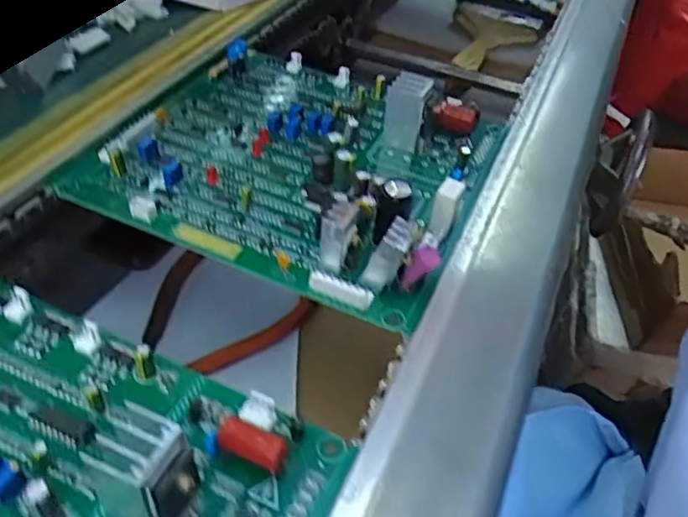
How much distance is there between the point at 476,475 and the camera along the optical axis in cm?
20.1

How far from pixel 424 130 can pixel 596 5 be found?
0.260 m

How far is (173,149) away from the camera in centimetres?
33.2

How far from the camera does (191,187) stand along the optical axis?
1.027 feet

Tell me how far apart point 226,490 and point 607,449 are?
26.2cm

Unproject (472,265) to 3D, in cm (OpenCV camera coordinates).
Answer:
(5.8, 0.3, 28.6)

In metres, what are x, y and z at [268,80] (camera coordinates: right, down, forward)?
(-0.048, -0.113, 0.402)

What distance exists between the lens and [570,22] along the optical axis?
0.494 metres

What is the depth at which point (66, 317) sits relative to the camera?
0.246 m

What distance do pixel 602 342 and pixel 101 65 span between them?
50.3 centimetres

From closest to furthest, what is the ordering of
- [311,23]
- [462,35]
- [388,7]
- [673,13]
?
[311,23] → [388,7] → [462,35] → [673,13]

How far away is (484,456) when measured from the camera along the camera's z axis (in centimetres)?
20.8

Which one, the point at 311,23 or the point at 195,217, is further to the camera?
the point at 311,23

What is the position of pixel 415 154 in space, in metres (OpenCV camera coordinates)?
(0.039, -0.057, 0.348)

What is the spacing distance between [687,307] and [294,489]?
442 mm

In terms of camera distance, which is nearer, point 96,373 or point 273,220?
point 96,373

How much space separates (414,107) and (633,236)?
33.0 centimetres

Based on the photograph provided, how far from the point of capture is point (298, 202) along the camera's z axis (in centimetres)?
31.0

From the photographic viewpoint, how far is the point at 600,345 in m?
0.620

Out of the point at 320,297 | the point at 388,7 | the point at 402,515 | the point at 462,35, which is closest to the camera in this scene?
the point at 402,515

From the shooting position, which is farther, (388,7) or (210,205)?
(388,7)

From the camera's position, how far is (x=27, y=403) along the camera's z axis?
0.220 meters

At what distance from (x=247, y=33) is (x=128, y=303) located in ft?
0.674
